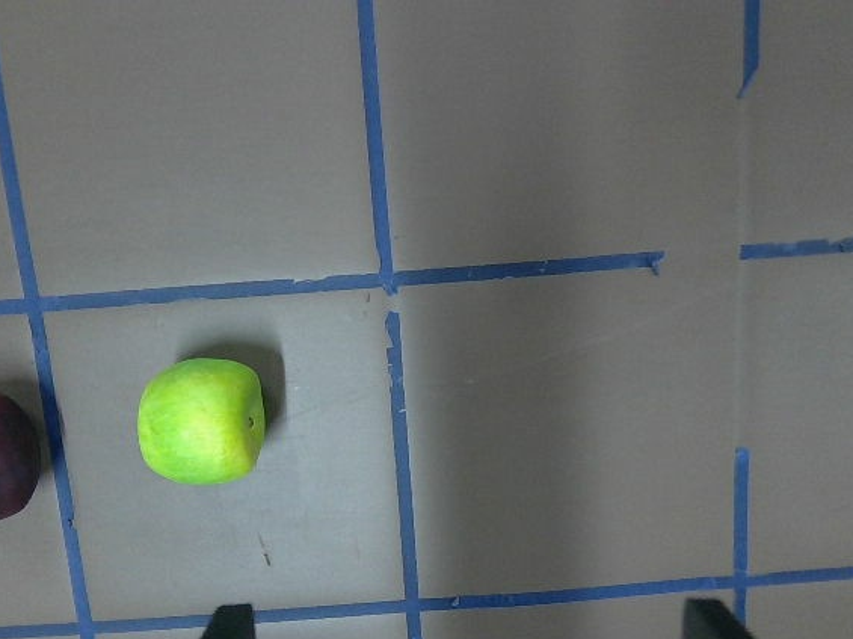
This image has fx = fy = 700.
Reading the camera's view from left to right, is the gripper reached before the green apple?
[A] no
[B] yes
A

If you covered the right half of this photo with your hand, would most of the green apple still be visible?
[A] no
[B] yes
B

